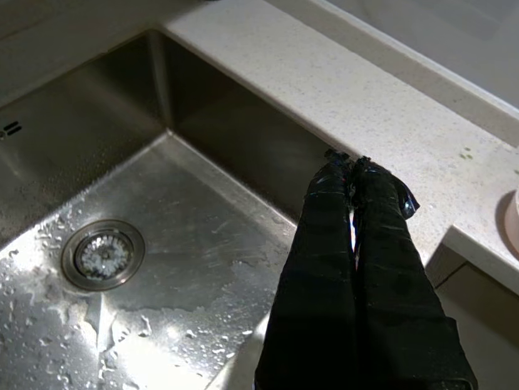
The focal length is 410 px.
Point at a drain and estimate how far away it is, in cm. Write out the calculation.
Pixel: (103, 250)
Edge pixels: (62, 255), (143, 255)
Size in pixels = 143 − 62 = 81 px
Actual size ≈ 11.3 cm
Distance = focal length × actual size / size in pixels = 410 × 11.3 / 81 = 57.2 cm
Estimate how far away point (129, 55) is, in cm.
57.8
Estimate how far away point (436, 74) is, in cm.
55.6
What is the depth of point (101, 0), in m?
0.575
